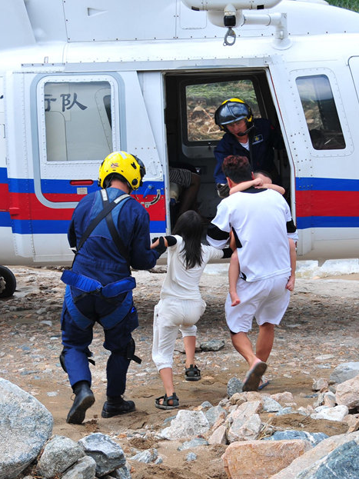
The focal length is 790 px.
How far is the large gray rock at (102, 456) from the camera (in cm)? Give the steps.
Edges: (91, 433), (111, 472)
Actual span: about 22.5 cm
Span in the image = sqrt((111 - 91)^2 + (472 - 433)^2) = 44 px
Depth = focal length * actual span / span in the image = 790 * 22.5 / 44 = 404.0 cm
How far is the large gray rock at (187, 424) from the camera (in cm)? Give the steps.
Edges: (159, 435), (208, 421)
Actual span: about 32.0 cm
Span in the image = sqrt((208 - 159)^2 + (435 - 421)^2) = 51 px
Depth = focal length * actual span / span in the image = 790 * 32.0 / 51 = 495.7 cm
